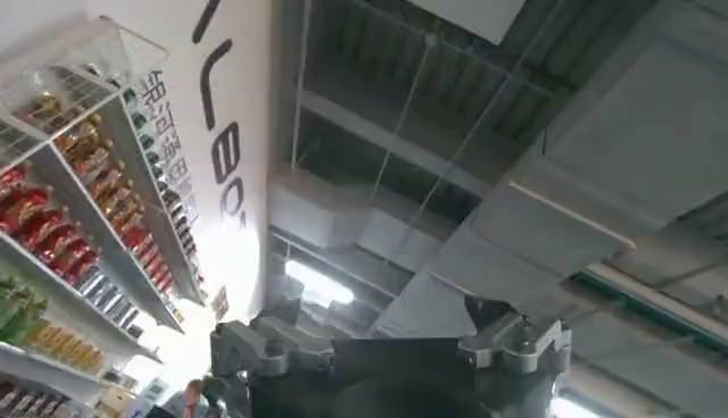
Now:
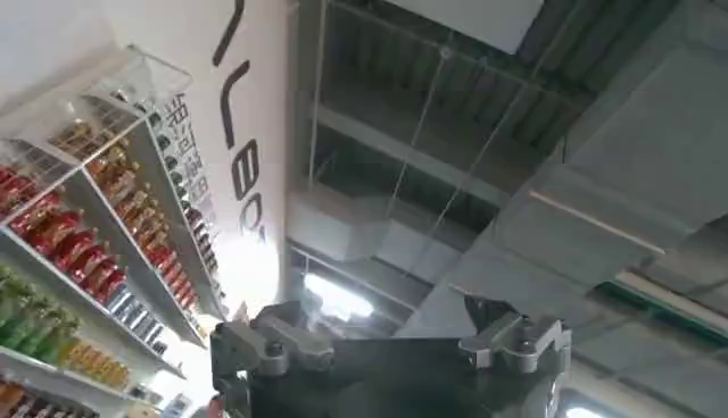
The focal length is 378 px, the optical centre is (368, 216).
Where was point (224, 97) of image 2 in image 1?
[205, 76]
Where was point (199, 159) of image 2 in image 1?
[177, 140]
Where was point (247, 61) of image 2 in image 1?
[229, 40]
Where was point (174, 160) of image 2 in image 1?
[150, 140]
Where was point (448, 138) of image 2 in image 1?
[432, 127]
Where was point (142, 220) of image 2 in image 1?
[116, 201]
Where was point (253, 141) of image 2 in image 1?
[234, 124]
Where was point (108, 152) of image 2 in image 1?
[79, 128]
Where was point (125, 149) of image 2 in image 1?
[97, 125]
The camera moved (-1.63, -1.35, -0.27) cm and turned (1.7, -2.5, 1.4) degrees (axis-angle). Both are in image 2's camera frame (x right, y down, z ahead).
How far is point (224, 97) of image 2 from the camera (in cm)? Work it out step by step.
Match in image 1: (205, 76)
Lens distortion: small
Corrected for the turn = (205, 76) rotated by (-1.7, 2.5, -1.4) degrees = (223, 95)
Disparity in y = 95 − 97 = -2 px, too small to triangulate
Depth by eye ≈ 278.1 cm
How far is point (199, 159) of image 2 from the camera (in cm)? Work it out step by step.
Match in image 1: (177, 140)
Lens distortion: small
Corrected for the turn = (177, 140) rotated by (-1.7, 2.5, -1.4) degrees = (197, 157)
Disparity in x = 197 − 199 = -2 px, too small to triangulate
Depth by eye ≈ 291.7 cm
